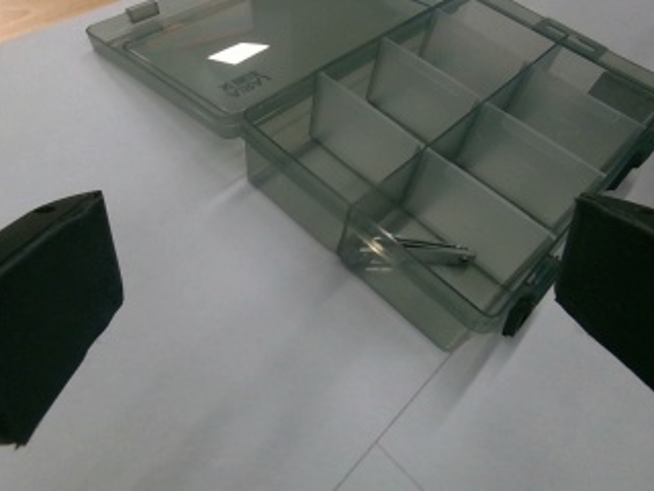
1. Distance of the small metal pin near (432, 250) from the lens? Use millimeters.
208
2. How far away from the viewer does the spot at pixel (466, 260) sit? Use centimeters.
21.0
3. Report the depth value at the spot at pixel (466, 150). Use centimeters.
23.8
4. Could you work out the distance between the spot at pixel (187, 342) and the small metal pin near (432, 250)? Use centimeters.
11.6
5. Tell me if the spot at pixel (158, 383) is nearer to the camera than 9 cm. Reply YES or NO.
NO
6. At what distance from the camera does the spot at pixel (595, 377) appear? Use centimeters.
19.0
